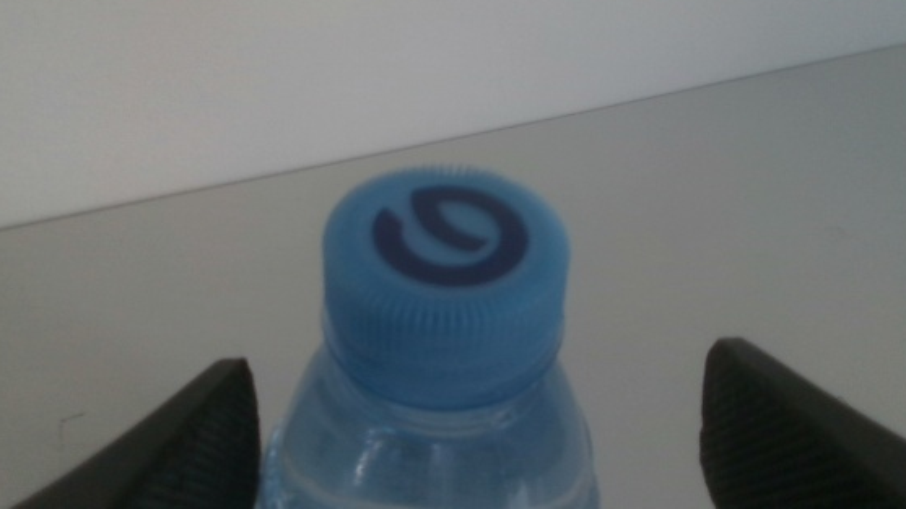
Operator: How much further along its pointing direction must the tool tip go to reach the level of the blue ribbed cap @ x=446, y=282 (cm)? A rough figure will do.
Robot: Approximately 19 cm.
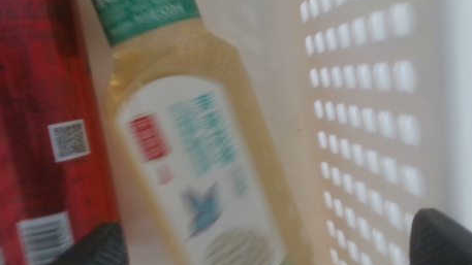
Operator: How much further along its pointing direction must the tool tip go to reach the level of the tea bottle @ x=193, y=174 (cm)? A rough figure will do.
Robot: Approximately 6 cm.
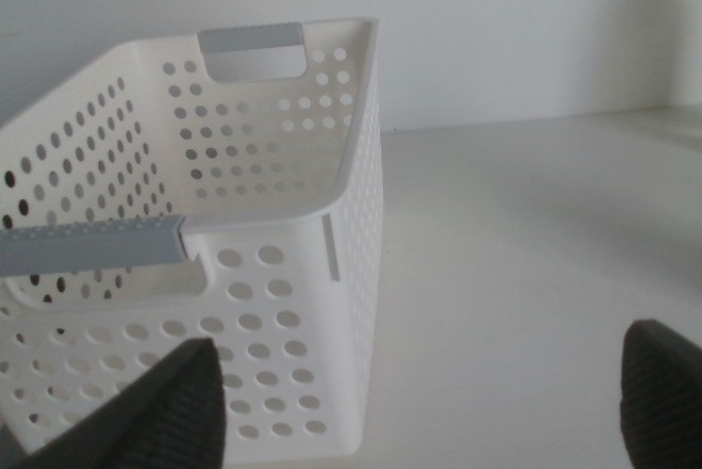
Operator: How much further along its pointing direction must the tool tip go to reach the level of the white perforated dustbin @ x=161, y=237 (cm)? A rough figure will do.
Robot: Approximately 11 cm.
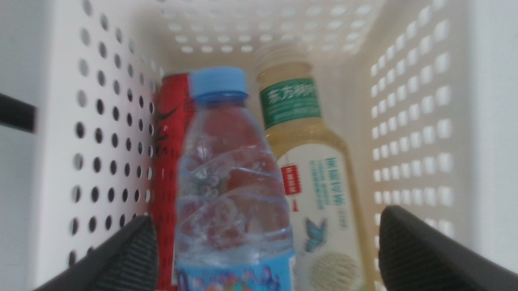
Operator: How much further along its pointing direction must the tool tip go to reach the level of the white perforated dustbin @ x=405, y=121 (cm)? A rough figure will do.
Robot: Approximately 12 cm.
